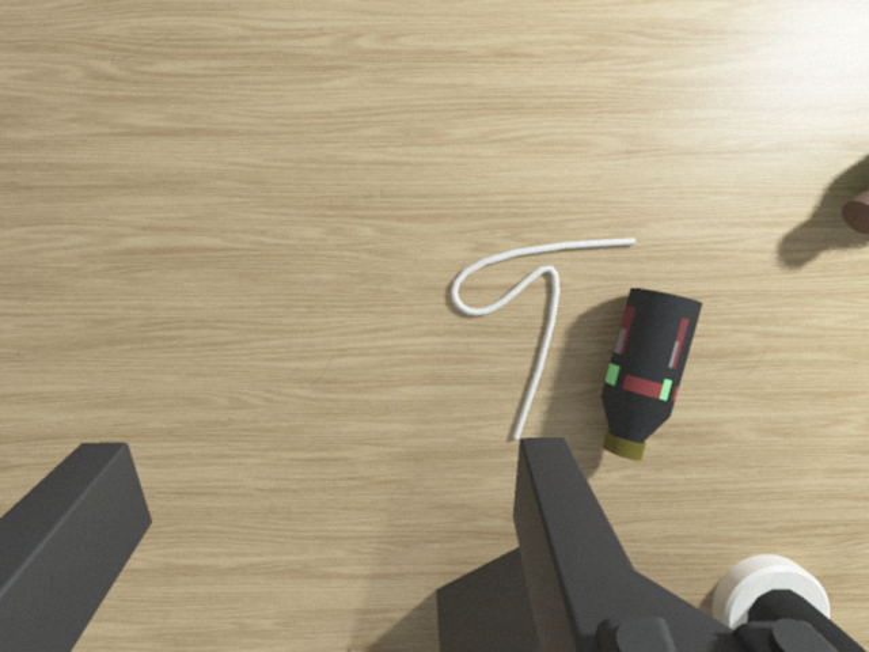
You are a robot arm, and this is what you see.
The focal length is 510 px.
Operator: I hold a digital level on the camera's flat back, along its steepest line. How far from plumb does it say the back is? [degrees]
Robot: 85
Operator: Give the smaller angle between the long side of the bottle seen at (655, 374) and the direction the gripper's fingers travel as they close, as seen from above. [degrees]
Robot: 76
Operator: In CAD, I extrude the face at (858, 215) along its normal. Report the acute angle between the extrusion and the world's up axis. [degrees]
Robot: 90
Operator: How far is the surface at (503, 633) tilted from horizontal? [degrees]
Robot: 90
